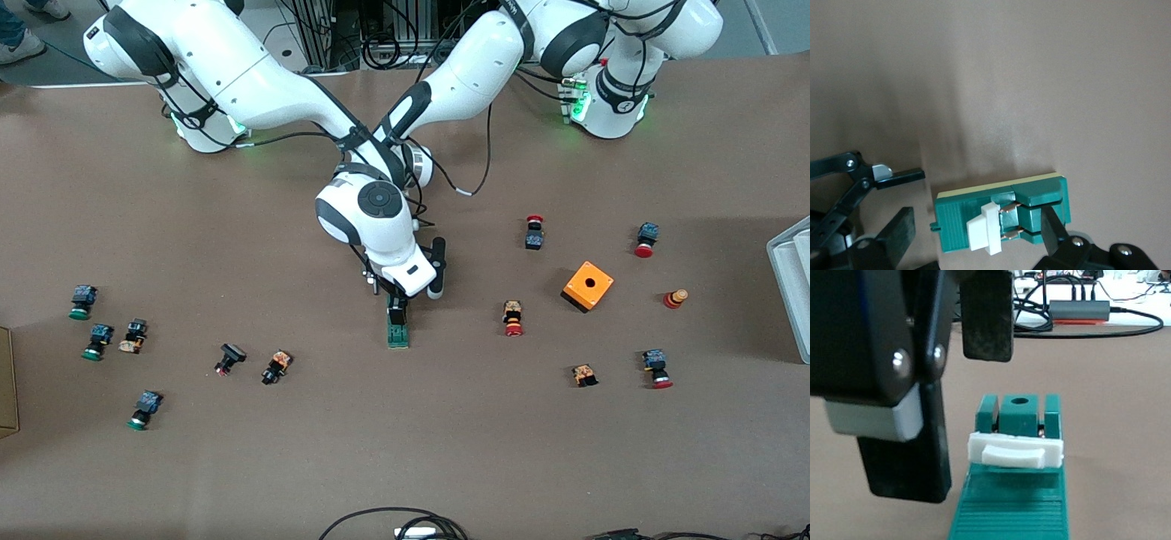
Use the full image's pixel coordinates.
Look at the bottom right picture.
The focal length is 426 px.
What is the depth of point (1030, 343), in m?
0.523
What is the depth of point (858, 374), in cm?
8.1
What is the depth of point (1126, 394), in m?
0.358
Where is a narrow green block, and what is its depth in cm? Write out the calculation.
Pixel: (1010, 523)
Endpoints: (958, 501), (1067, 501)
Span in pixels = 1067 - 958 = 109 px
True span ≈ 4.3 cm
Distance from the camera = focal length * true span / span in pixels = 426 * 4.3 / 109 = 16.8 cm
